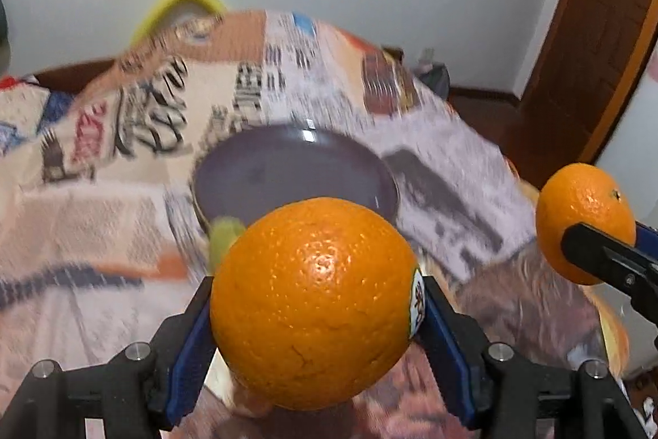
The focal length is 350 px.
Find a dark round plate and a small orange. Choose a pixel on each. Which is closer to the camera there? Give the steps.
Dark round plate: at (262, 169), depth ~ 35.0 cm
Small orange: at (318, 294), depth ~ 7.8 cm
Comparison: 7.8 < 35.0
Closer: small orange
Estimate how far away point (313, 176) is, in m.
0.355
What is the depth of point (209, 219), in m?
0.276
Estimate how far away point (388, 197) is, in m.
0.332
